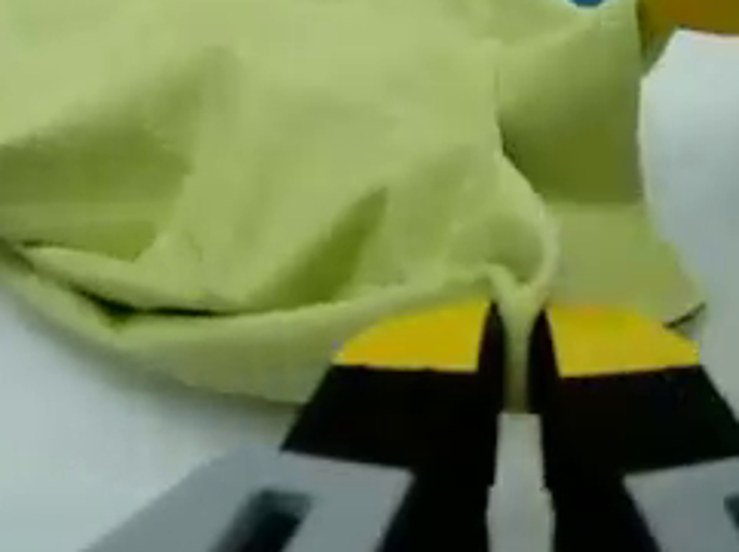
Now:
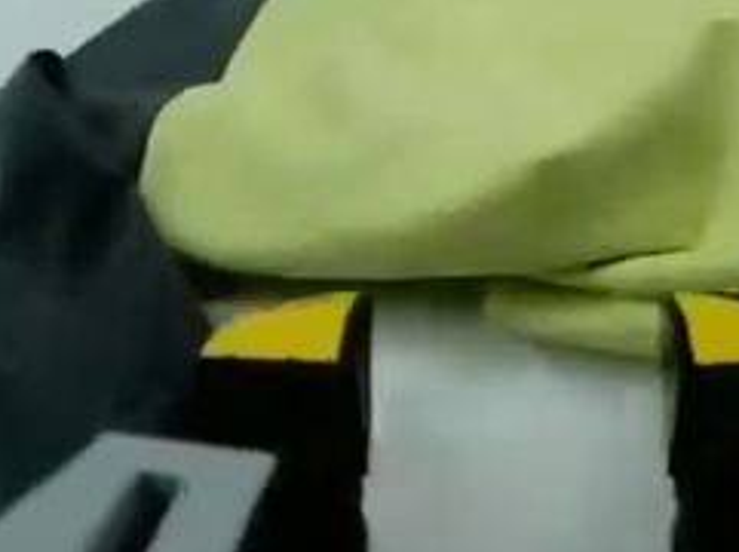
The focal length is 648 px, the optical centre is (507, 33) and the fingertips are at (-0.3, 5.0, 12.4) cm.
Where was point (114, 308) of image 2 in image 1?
out of view
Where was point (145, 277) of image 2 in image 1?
out of view
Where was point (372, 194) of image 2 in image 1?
out of view
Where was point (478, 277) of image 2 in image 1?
out of view
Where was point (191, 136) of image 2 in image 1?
out of view
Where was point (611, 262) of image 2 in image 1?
[44, 245]
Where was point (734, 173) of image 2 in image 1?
[181, 198]
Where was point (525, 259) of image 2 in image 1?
out of view
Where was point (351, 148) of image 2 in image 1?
out of view
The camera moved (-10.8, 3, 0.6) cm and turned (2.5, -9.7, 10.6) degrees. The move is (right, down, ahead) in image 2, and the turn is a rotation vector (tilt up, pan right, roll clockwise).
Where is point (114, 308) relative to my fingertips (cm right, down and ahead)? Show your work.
Same point in image 1: out of view, so can't triangulate
Estimated depth ≈ 13.0 cm
Right of the camera ≈ -9.8 cm
Down from the camera ≈ 6.9 cm
From the fingertips = (right, down, depth) - fingertips = (-9.8, 6.9, 13.0) - (-0.3, 5.0, 12.4) = (-9.5, 1.9, 0.6) cm
If I closed now, would that point be between the fingertips? no
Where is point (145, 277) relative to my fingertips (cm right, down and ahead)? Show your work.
Same point in image 1: out of view, so can't triangulate
Estimated depth ≈ 13.8 cm
Right of the camera ≈ -9.2 cm
Down from the camera ≈ 6.2 cm
From the fingertips = (right, down, depth) - fingertips = (-9.2, 6.2, 13.8) - (-0.3, 5.0, 12.4) = (-8.9, 1.2, 1.4) cm
If I closed now, would that point be between the fingertips? no
